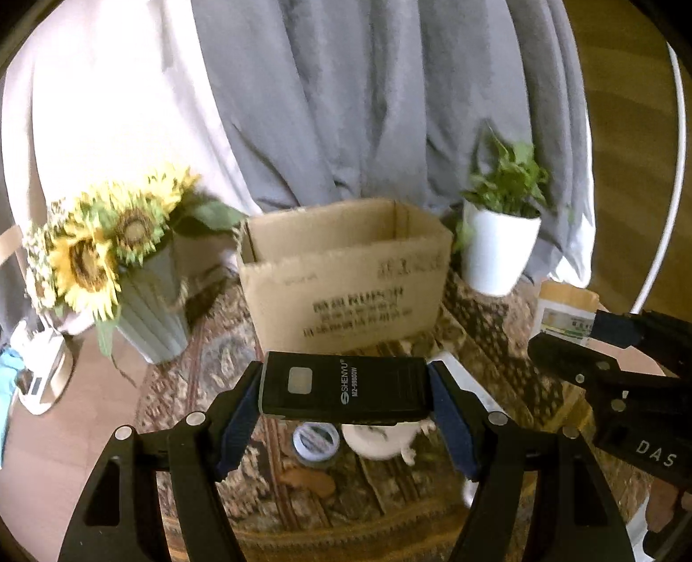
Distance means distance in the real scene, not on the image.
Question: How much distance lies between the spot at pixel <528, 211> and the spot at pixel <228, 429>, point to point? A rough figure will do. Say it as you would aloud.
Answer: Forty-eight centimetres

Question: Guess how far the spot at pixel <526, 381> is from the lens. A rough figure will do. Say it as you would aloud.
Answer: Twenty-seven centimetres

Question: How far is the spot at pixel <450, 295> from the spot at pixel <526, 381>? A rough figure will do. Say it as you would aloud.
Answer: Twenty centimetres

